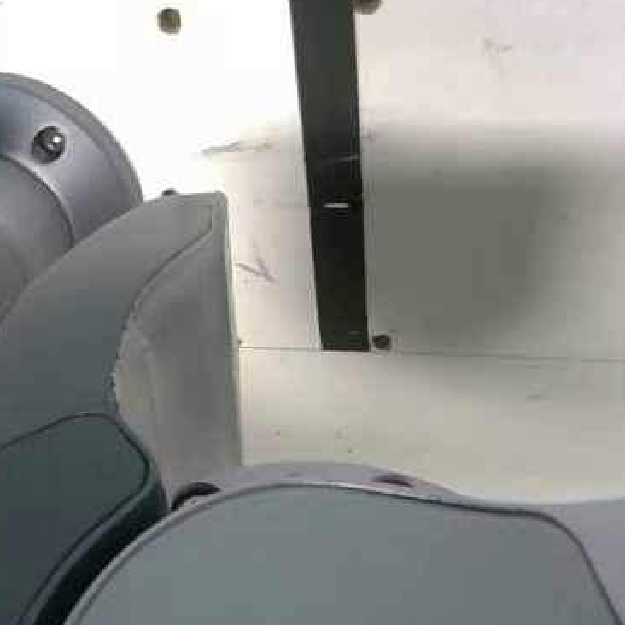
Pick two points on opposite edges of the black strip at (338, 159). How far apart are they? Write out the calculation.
True span ≈ 1.9 cm
Endpoints: (305, 161), (360, 159)
Apparent span = √((360 - 305)² + (161 - 159)²) = 55 px
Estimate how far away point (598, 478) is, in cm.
28.9
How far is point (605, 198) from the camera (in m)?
0.22
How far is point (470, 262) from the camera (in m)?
0.25
